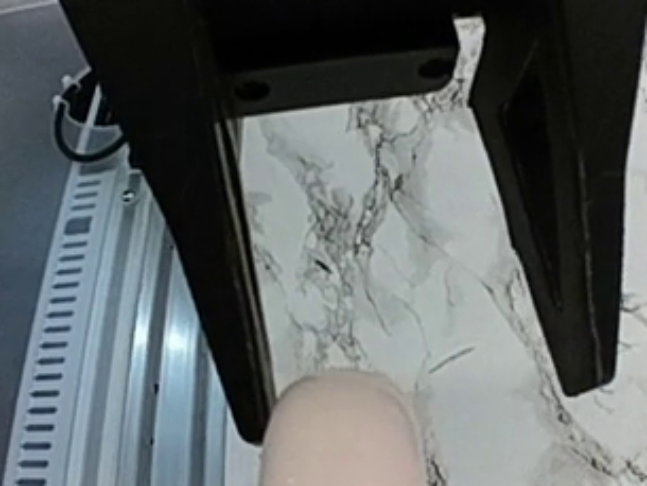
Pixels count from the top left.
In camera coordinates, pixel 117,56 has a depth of 99 mm.
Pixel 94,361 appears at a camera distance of 409 mm.
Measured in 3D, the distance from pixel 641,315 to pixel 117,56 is 368 mm.
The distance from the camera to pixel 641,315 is 392 mm.
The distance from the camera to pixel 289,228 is 456 mm.
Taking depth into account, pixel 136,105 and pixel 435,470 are 294 mm apart.
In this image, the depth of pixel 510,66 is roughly 134 mm.
